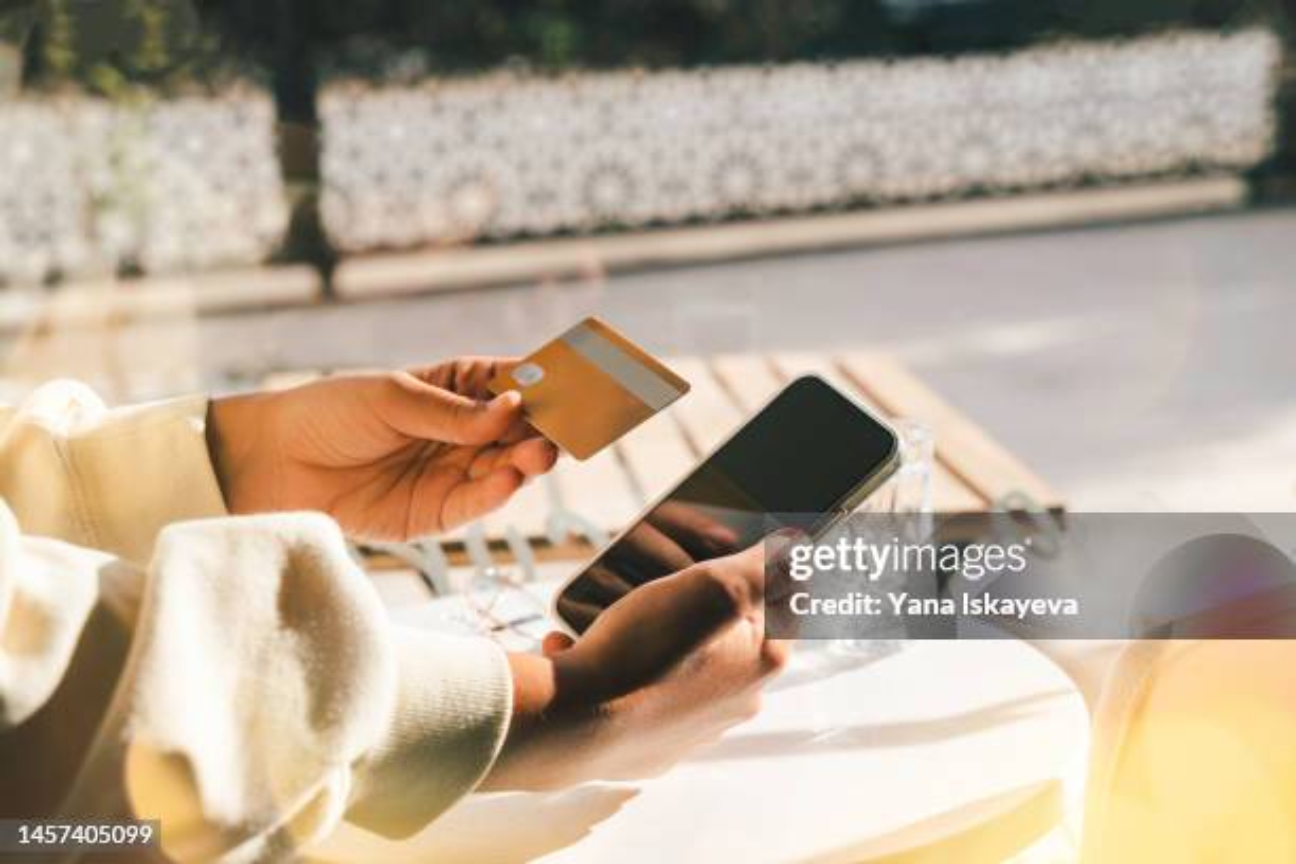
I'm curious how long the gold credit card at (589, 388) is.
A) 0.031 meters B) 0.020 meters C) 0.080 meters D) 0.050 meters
C
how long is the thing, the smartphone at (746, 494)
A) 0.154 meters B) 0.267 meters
A
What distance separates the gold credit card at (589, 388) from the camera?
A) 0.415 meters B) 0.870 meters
B
